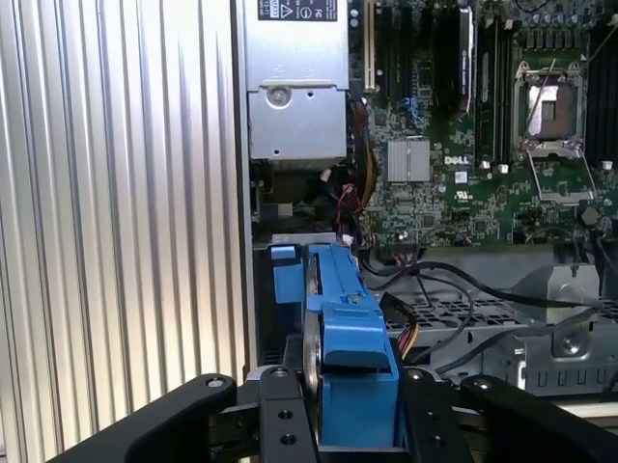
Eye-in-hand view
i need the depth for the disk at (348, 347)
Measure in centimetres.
10.7 centimetres

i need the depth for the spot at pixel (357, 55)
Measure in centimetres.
38.0 centimetres

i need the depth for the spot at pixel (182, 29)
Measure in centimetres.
39.0 centimetres

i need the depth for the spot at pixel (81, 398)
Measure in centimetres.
41.8 centimetres

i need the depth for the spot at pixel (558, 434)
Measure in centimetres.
8.8 centimetres

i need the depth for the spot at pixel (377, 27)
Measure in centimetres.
37.7 centimetres

